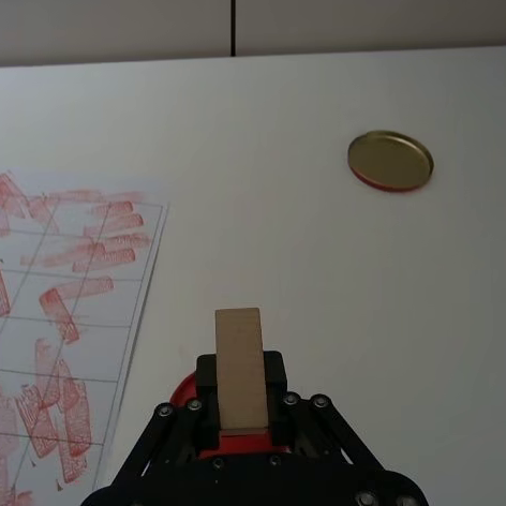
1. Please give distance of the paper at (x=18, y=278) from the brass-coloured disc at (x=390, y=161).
11.2 in.
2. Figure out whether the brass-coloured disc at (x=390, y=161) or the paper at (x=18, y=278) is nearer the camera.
The paper.
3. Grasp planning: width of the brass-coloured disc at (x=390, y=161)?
2.5 in.
